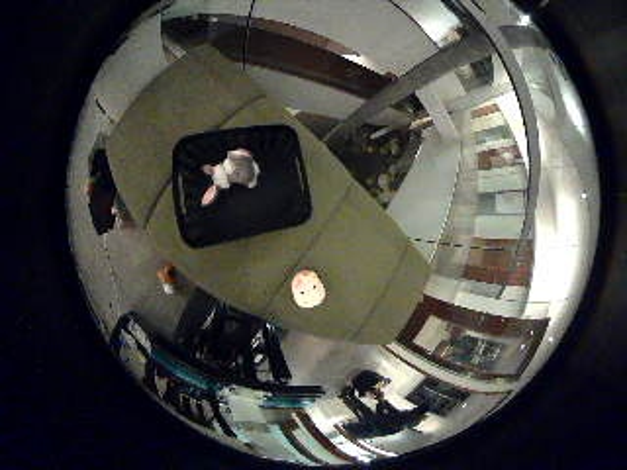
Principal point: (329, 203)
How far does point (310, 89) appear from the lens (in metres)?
3.707

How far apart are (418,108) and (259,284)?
25.387 ft

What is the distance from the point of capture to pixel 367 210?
703 mm

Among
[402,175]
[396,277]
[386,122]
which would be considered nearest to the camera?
[396,277]

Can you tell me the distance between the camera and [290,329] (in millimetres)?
495

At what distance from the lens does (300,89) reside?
363.0 cm

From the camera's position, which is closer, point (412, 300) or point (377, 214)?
point (377, 214)

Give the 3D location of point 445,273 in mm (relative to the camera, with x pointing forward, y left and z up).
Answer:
(1674, -1672, -1068)

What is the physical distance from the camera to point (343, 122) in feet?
18.011

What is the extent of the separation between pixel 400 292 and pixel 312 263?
704 mm

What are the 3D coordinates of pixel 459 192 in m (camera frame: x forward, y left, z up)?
(2.389, -2.588, 0.162)

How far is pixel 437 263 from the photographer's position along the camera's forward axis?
6.085ft

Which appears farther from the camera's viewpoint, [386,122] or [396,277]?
[386,122]

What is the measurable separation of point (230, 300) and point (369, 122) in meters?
6.620

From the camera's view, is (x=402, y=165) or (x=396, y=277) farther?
(x=402, y=165)

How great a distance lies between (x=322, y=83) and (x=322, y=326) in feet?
16.481

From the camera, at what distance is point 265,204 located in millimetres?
474

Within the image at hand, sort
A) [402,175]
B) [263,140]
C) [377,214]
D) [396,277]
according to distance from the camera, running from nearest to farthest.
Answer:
1. [263,140]
2. [377,214]
3. [396,277]
4. [402,175]

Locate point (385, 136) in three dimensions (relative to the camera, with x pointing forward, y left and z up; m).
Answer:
(5.880, -2.293, 2.824)

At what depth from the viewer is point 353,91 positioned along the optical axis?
4.107 meters

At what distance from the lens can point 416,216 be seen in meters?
2.829

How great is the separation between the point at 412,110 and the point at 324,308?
7407 millimetres

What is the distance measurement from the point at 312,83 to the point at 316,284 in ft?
15.829
